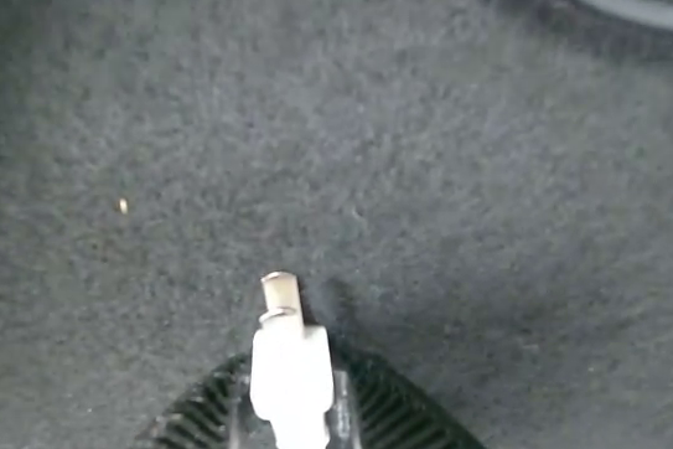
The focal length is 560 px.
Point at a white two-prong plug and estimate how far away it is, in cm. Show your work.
Position in the image: (288, 388)
Opposite edges: (249, 387), (333, 391)
Size in the image = √((333 - 249)² + (391 - 387)²) = 84 px
Physical size ≈ 1.8 cm
Depth = focal length · physical size / size in the image = 560 · 1.8 / 84 = 12.0 cm
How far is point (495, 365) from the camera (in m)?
0.144
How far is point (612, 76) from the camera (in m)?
0.108
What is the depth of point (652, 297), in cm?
13.1
